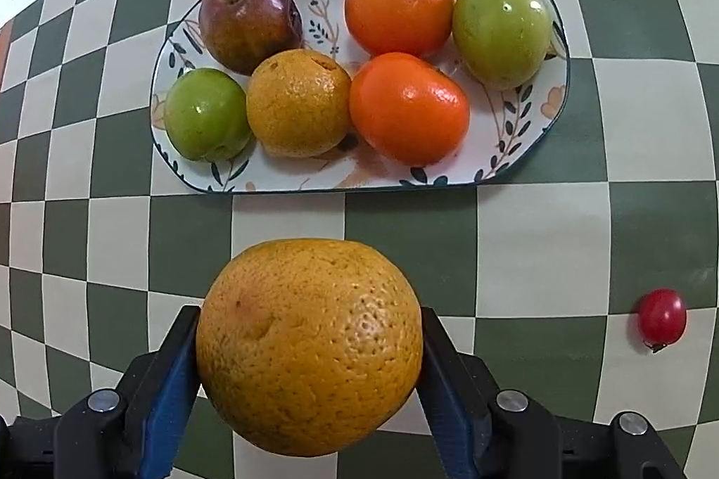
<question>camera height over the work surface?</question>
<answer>25.5 cm</answer>
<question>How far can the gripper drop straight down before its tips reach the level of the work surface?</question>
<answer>13.3 cm</answer>
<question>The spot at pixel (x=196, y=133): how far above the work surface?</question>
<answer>5.4 cm</answer>
